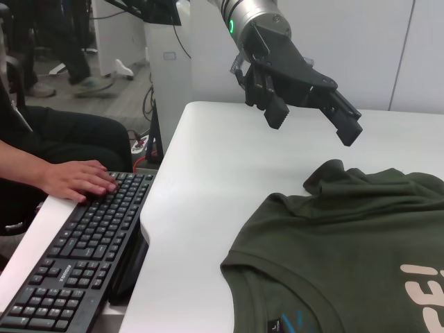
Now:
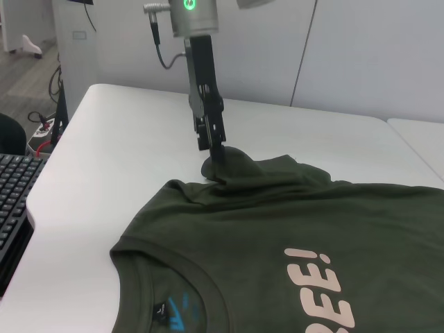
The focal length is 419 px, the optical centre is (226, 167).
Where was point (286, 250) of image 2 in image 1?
[402, 267]
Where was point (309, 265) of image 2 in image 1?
[429, 282]
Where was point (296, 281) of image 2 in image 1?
[417, 300]
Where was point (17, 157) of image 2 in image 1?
[122, 174]
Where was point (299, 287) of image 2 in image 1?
[421, 307]
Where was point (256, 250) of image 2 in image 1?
[368, 266]
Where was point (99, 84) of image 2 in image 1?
[195, 102]
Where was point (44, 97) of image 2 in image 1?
[137, 116]
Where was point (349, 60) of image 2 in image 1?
out of view
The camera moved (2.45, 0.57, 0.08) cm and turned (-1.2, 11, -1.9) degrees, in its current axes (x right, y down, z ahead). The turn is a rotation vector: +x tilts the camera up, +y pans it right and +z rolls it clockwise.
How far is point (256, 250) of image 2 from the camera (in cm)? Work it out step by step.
Match in image 1: (368, 266)
Lens distortion: small
Corrected for the turn = (368, 266) rotated by (1.2, -11, 1.9) degrees = (279, 256)
Disparity in x = 279 - 256 = 23 px
Pixels from centre = 279 - 226 = 53 px
Depth = (focal length * move right - pixels from centre * move ahead) / disparity = (419 * 2.45 - 53 * 0.08) / 23 = (1026.55 - 4.24) / 23 = 1022.31 / 23 = 44.4 cm
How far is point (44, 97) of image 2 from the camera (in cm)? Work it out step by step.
Match in image 1: (137, 116)
Lens distortion: small
Corrected for the turn = (137, 116) rotated by (1.2, -11, 1.9) degrees = (50, 99)
Disparity in x = 50 - 44 = 6 px, too small to triangulate
Estimated depth ~ 226.3 cm
